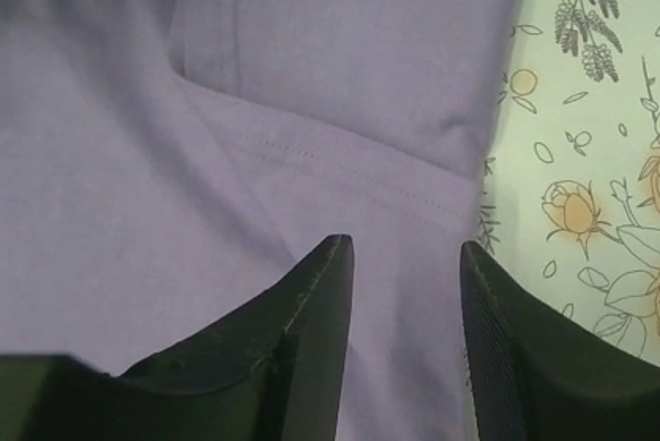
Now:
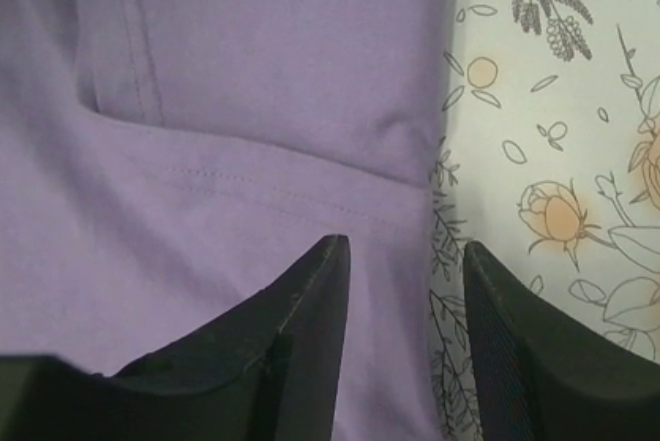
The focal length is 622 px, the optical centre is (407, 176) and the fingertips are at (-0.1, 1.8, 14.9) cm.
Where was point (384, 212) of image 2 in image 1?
[439, 198]
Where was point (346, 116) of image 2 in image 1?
[414, 113]
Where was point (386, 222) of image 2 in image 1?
[440, 207]
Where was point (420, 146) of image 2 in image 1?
[475, 146]
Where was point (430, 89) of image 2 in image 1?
[489, 100]
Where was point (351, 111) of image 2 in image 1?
[419, 110]
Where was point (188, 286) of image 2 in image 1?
[245, 246]
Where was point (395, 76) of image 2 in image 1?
[462, 86]
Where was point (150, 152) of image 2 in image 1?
[233, 121]
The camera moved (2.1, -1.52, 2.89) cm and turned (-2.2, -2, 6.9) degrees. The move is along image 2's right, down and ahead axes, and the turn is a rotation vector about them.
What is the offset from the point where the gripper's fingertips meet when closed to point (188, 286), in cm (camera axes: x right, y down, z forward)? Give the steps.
In image 1: (245, 246)
Lens distortion: small
With the camera's turn undone = (245, 246) rotated by (2.2, 2, -6.9) degrees = (277, 239)
Shift in x = 277 - 188 = 89 px
Pixels from centre = 277 - 407 = -130 px
Depth = (focal length · move right - pixels from centre · move ahead) / shift = (622 · 2.1 - (-130) · 2.89) / 89 = (1306.2 - (-375.7)) / 89 = 1681.9 / 89 = 18.9 cm
Right of the camera = (x - centre x) · depth / focal length = (188 - 407) · 18.9 / 622 = -6.7 cm
Down from the camera = (y - centre y) · depth / focal length = (286 - 176) · 18.9 / 622 = 3.3 cm
From the fingertips = (right, down, depth) - fingertips = (-6.7, 3.3, 18.9) - (-0.1, 1.8, 14.9) = (-6.6, 1.5, 4.0) cm
Between the fingers? no
